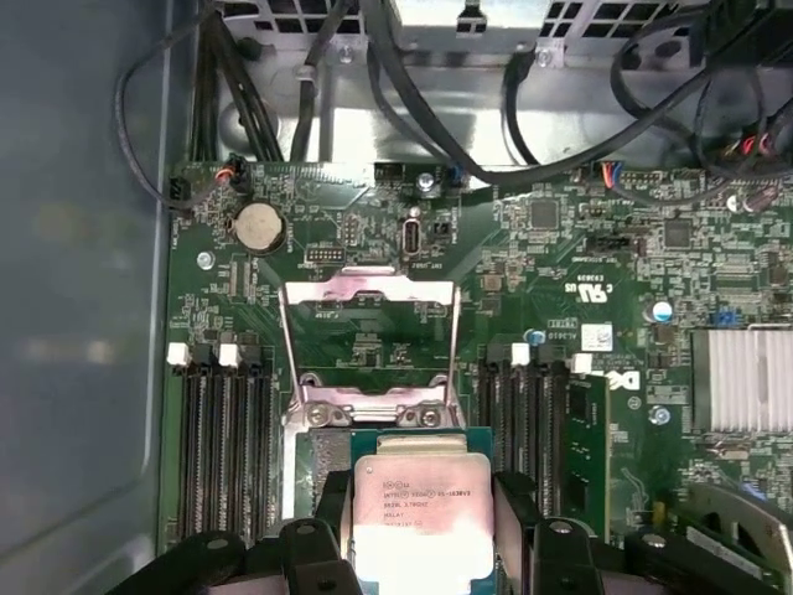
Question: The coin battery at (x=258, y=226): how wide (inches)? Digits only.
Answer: 0.9

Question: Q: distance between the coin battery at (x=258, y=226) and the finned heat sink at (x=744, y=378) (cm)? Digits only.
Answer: 20.8

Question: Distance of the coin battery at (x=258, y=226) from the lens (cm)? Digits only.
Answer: 20.8

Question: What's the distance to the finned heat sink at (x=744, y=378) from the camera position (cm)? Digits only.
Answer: 19.5

